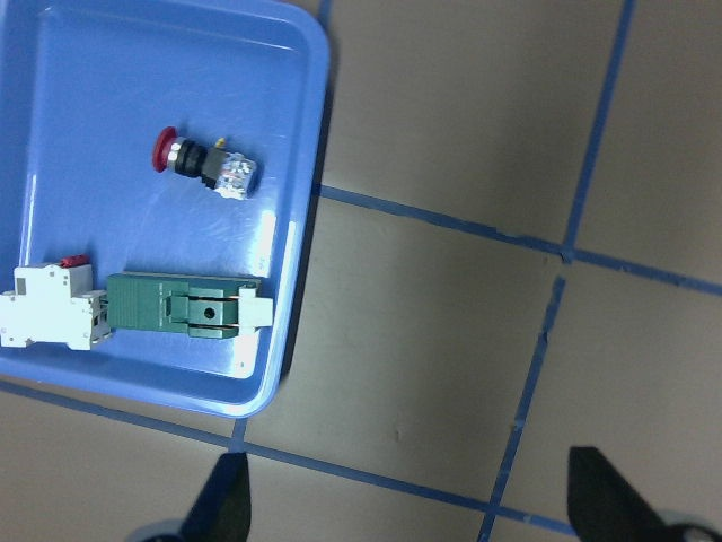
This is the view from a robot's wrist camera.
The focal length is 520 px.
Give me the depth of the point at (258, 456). 474 millimeters
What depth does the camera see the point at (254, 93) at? 433 millimeters
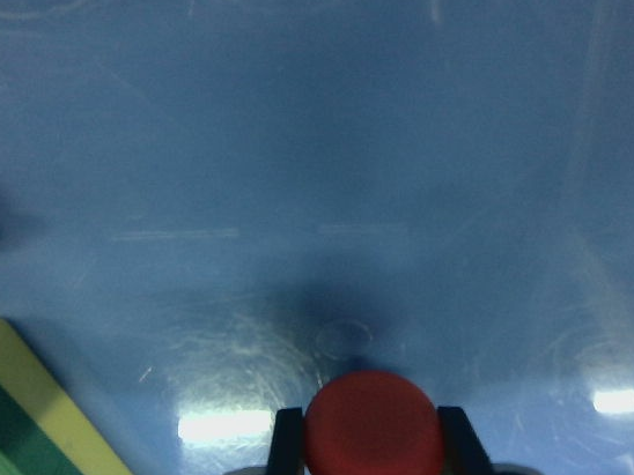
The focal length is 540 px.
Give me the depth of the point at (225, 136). 122 millimeters
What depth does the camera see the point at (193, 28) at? 109 millimeters
